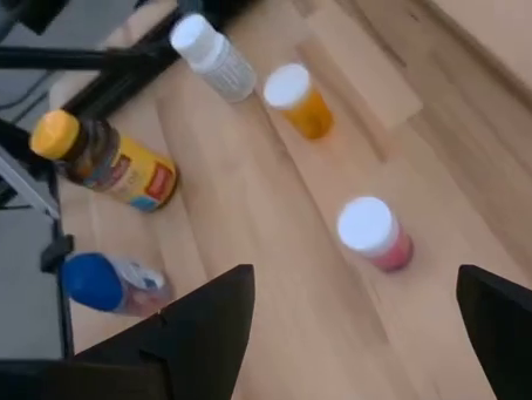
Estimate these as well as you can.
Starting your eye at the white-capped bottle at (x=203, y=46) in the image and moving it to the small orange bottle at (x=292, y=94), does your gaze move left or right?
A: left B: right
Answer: B
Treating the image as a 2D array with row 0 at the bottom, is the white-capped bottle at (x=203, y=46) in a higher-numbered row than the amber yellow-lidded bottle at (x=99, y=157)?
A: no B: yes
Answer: B
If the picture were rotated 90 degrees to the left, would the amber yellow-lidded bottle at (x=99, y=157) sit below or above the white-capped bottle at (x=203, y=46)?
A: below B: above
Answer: A
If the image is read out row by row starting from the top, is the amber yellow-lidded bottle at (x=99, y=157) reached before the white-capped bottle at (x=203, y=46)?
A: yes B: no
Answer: B
